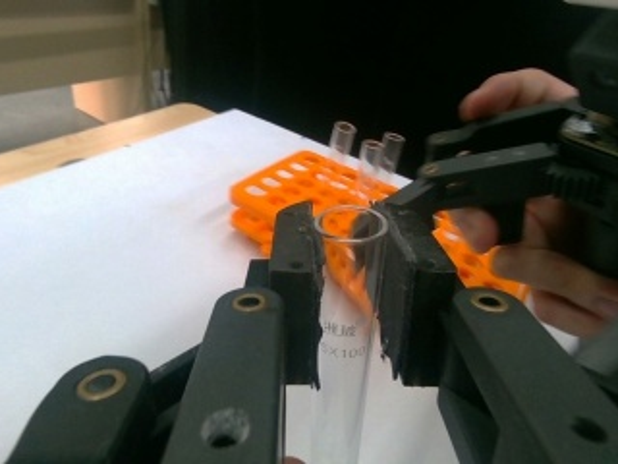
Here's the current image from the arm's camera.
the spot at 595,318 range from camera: 7.2 inches
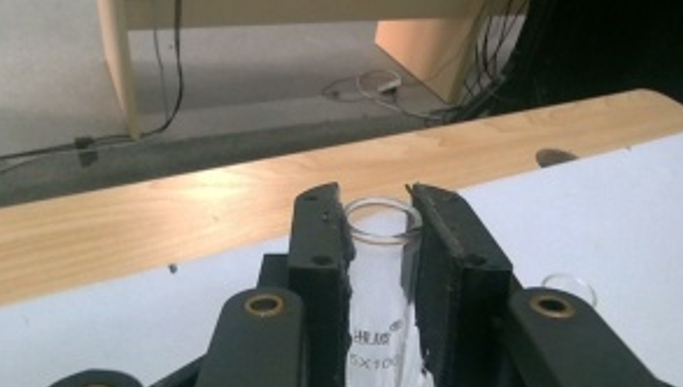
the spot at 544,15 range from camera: 54.8 inches
